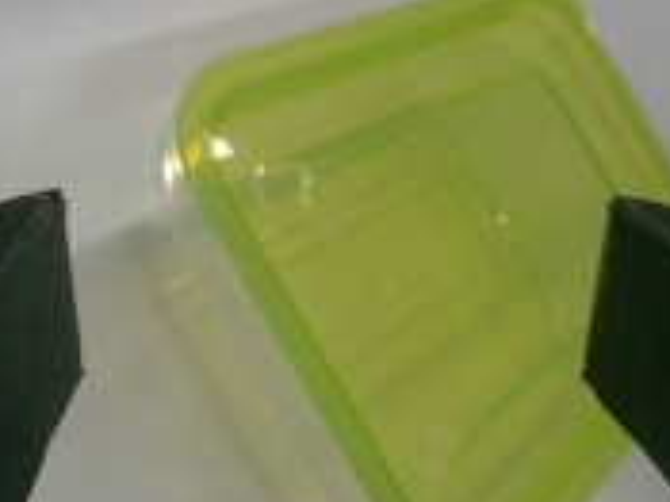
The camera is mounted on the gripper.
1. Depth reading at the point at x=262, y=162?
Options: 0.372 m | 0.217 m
0.217 m
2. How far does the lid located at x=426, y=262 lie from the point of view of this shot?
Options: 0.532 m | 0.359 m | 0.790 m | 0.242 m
0.242 m
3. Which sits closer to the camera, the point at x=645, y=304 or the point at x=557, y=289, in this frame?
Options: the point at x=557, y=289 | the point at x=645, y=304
the point at x=645, y=304
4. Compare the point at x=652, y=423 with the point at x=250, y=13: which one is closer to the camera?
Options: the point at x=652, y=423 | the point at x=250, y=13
the point at x=652, y=423
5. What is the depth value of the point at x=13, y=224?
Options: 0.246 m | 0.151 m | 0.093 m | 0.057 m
0.093 m
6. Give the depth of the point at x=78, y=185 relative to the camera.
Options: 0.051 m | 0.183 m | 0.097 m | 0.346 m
0.183 m
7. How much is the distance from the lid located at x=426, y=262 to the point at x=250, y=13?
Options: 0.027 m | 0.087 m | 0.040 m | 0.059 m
0.087 m
